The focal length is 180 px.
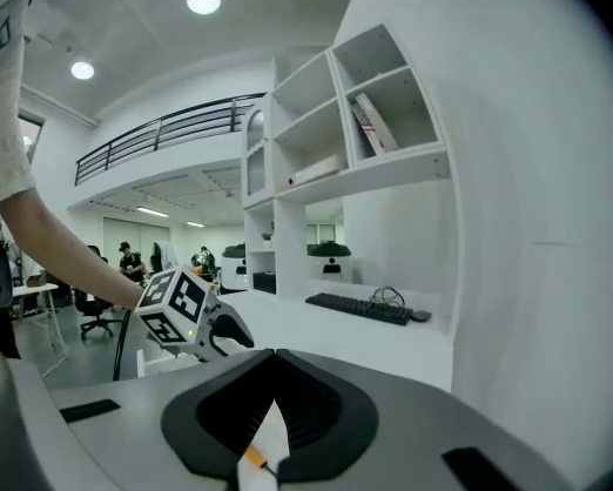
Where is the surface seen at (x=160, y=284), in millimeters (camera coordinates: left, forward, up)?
(188, 180, -49)

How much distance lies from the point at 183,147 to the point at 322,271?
2856mm

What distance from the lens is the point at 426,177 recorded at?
593 millimetres

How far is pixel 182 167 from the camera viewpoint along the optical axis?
227.4cm

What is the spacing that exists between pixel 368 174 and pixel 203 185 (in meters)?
3.591

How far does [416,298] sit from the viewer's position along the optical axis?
0.654 m

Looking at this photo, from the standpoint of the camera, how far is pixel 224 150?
2.337 m

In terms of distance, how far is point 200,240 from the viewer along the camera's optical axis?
5.125 meters

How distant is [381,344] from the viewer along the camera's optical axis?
0.425 m

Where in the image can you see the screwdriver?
(255,458)

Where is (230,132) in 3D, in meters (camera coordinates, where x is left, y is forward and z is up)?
(1.143, 2.453, 1.848)

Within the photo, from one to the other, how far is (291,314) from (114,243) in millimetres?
6060

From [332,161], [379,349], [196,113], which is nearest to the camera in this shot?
[379,349]

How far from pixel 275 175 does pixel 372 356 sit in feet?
2.689

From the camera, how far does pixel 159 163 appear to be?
2237 millimetres

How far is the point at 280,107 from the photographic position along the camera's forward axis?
89.7 centimetres

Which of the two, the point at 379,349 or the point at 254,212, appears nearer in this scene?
the point at 379,349

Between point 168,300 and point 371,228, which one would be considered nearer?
point 168,300
